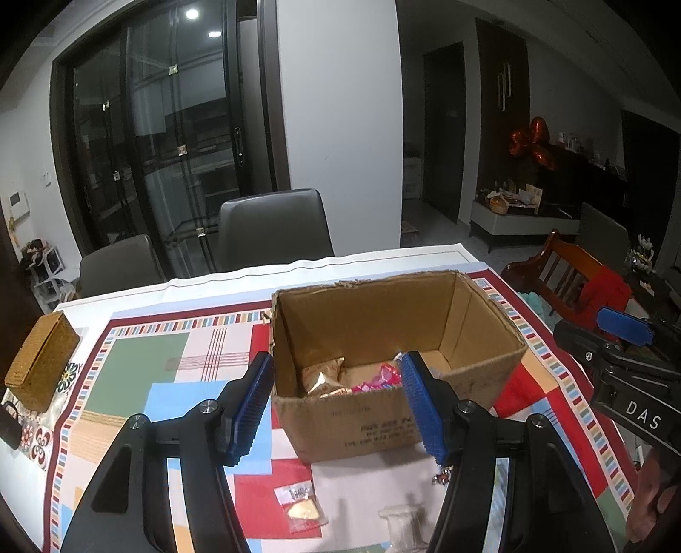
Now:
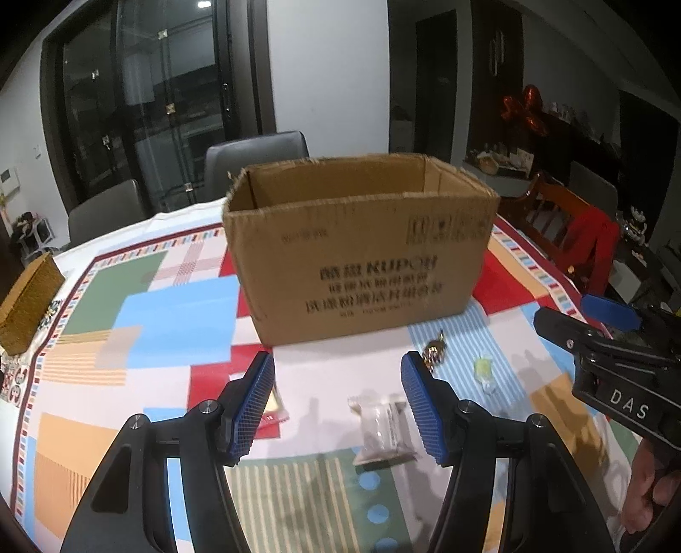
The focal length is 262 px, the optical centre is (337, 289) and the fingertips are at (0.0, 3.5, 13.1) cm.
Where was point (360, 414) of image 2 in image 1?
[388, 520]
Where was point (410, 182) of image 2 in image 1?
[437, 297]
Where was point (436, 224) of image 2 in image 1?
[467, 385]
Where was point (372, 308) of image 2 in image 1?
[402, 438]
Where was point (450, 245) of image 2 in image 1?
[477, 392]
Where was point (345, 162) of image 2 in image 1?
[377, 284]
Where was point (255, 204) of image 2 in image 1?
[290, 340]
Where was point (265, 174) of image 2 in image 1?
[296, 298]
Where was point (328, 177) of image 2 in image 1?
[359, 298]
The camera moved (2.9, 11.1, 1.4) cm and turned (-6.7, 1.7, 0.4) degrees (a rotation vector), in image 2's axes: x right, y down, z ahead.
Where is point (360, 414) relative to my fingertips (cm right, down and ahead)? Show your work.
In image 1: (388, 520)
Lens distortion: too large to triangulate
Depth ≈ 21.1 cm
Right of the camera ≈ 2.0 cm
Down from the camera ≈ 11.0 cm
From the fingertips = (right, down, depth) - fingertips = (2.0, 11.0, 21.1) - (0.0, 3.5, 13.1) = (2.0, 7.5, 8.0) cm
Is that point where the fingertips would close? no
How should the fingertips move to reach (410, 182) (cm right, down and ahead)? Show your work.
In image 1: (437, 297)
Lens distortion: too large to triangulate
Depth ≈ 31.3 cm
Right of the camera ≈ 9.5 cm
Down from the camera ≈ -13.9 cm
From the fingertips = (right, down, depth) - fingertips = (9.5, -13.9, 31.3) - (0.0, 3.5, 13.1) = (9.5, -17.4, 18.2) cm
Is that point where the fingertips would close? no
